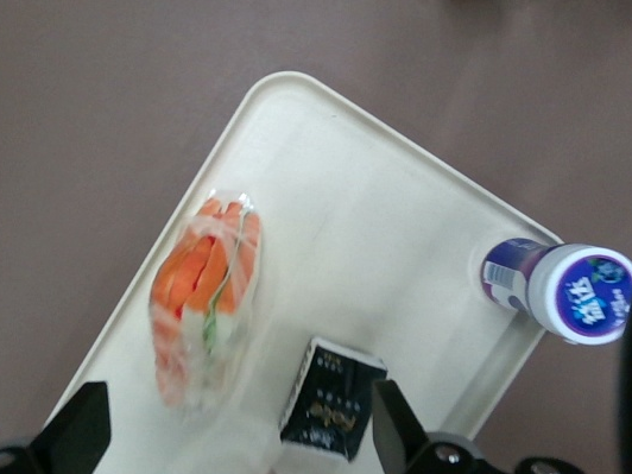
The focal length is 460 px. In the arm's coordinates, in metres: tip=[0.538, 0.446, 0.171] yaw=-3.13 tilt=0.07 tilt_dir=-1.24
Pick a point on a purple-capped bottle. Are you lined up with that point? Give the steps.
Purple-capped bottle: at (573, 290)
Where the gripper would land: (266, 288)
Error right in the picture ~ 0.169 m
Error up in the picture ~ 0.011 m
Picture right, in the arm's axes = (cos(yaw), sin(yaw)) = (cos(-3.13), sin(-3.13)) = (-1.000, -0.012)
Picture up, in the arm's axes = (-sin(yaw), cos(yaw)) = (0.012, -1.000)
Move = error right * picture right + error up * picture up = 0.169 * (-1.000, -0.012) + 0.011 * (0.012, -1.000) = (-0.169, -0.013) m
Target = tip + move = (0.538, 0.446) + (-0.169, -0.013) = (0.369, 0.433) m
Distance to move = sqrt((-0.169)**2 + (-0.013)**2) = 0.169 m
Lined up (within 0.02 m)? 0.169 >= 0.02, so no
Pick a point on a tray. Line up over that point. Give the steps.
Tray: at (364, 228)
Where the gripper would land: (266, 288)
Error right in the picture ~ 0.069 m
Error up in the picture ~ 0.041 m
Picture right, in the arm's axes = (cos(yaw), sin(yaw)) = (cos(-3.13), sin(-3.13)) = (-1.000, -0.012)
Picture up, in the arm's axes = (-sin(yaw), cos(yaw)) = (0.012, -1.000)
Move = error right * picture right + error up * picture up = 0.069 * (-1.000, -0.012) + 0.041 * (0.012, -1.000) = (-0.069, -0.042) m
Target = tip + move = (0.538, 0.446) + (-0.069, -0.042) = (0.469, 0.404) m
Distance to move = sqrt((-0.069)**2 + (-0.042)**2) = 0.081 m
Lined up before the move (within 0.02 m)? 0.081 >= 0.02, so no
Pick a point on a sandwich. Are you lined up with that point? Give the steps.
Sandwich: at (203, 298)
Where the gripper would land: (266, 288)
Error right in the picture ~ -0.026 m
Error up in the picture ~ 0.015 m (measured in the arm's xy plane; from this camera angle, the point appears below the landing spot)
Picture right, in the arm's axes = (cos(yaw), sin(yaw)) = (cos(-3.13), sin(-3.13)) = (-1.000, -0.012)
Picture up, in the arm's axes = (-sin(yaw), cos(yaw)) = (0.012, -1.000)
Move = error right * picture right + error up * picture up = -0.026 * (-1.000, -0.012) + 0.015 * (0.012, -1.000) = (0.026, -0.015) m
Target = tip + move = (0.538, 0.446) + (0.026, -0.015) = (0.564, 0.431) m
Distance to move = sqrt(0.026**2 + (-0.015)**2) = 0.030 m
Lined up (within 0.02 m)? 0.030 >= 0.02, so no
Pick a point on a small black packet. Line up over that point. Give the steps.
Small black packet: at (335, 400)
Where the gripper would land: (266, 288)
Error right in the picture ~ 0.045 m
Error up in the picture ~ -0.072 m
Picture right, in the arm's axes = (cos(yaw), sin(yaw)) = (cos(-3.13), sin(-3.13)) = (-1.000, -0.012)
Picture up, in the arm's axes = (-sin(yaw), cos(yaw)) = (0.012, -1.000)
Move = error right * picture right + error up * picture up = 0.045 * (-1.000, -0.012) + (-0.072) * (0.012, -1.000) = (-0.046, 0.071) m
Target = tip + move = (0.538, 0.446) + (-0.046, 0.071) = (0.492, 0.517) m
Distance to move = sqrt((-0.046)**2 + 0.071**2) = 0.085 m
Lined up before the move (within 0.02 m)? 0.085 >= 0.02, so no
